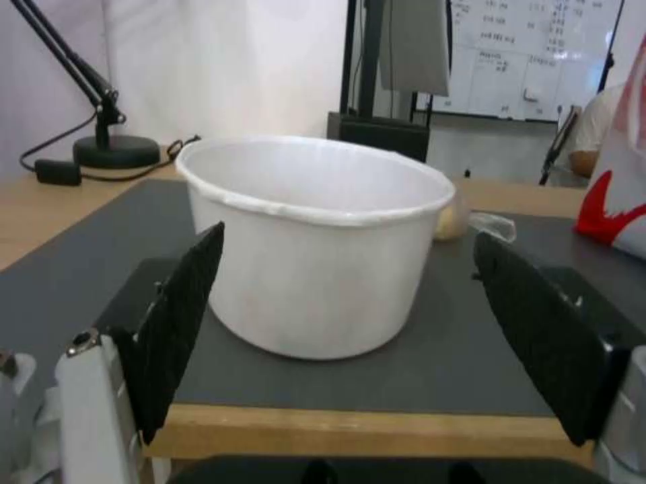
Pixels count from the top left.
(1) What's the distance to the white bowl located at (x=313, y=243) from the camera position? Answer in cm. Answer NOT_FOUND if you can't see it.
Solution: 20 cm
